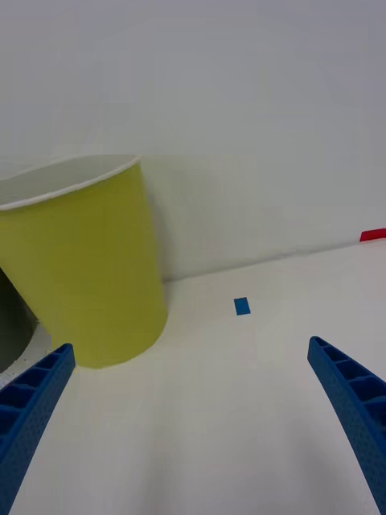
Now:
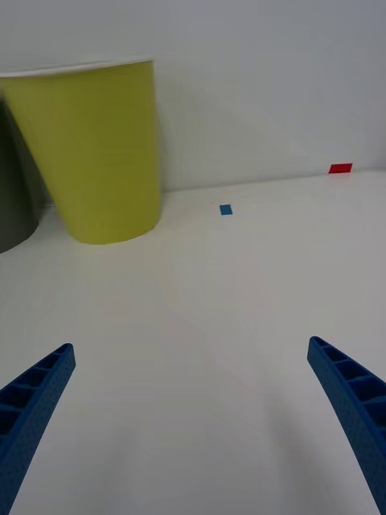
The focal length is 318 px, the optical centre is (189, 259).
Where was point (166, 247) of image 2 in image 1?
[172, 371]
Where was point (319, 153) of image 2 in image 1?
[346, 221]
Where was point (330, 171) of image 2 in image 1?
[362, 239]
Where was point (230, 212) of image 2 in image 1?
[246, 311]
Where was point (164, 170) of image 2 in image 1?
[169, 257]
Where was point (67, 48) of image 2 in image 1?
[52, 149]
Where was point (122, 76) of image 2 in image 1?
[98, 195]
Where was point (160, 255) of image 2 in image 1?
[164, 385]
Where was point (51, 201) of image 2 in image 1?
hidden
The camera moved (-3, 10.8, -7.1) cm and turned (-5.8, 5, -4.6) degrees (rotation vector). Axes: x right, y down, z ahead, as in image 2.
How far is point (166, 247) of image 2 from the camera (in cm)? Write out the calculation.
Match in image 1: (172, 371)
Lens distortion: small
Corrected for the turn = (172, 371) rotated by (5.8, -5, 4.6) degrees = (137, 334)
Shift in y = 334 - 247 = 87 px
Pixels from centre = 334 - 259 = 75 px
Depth = (focal length * move down - pixels from centre * move ahead) / shift = (318 * 10.8 - 75 * (-7.1)) / 87 = (3434.4 - (-532.5)) / 87 = 3966.9 / 87 = 45.6 cm
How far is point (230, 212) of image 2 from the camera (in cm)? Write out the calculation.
Match in image 1: (246, 311)
Lens distortion: small
Corrected for the turn = (246, 311) rotated by (5.8, -5, 4.6) degrees = (214, 281)
Shift in y = 281 - 212 = 69 px
Pixels from centre = 281 - 259 = 22 px
Depth = (focal length * move down - pixels from centre * move ahead) / shift = (318 * 10.8 - 22 * (-7.1)) / 69 = (3434.4 - (-156.2)) / 69 = 3590.6 / 69 = 52.0 cm
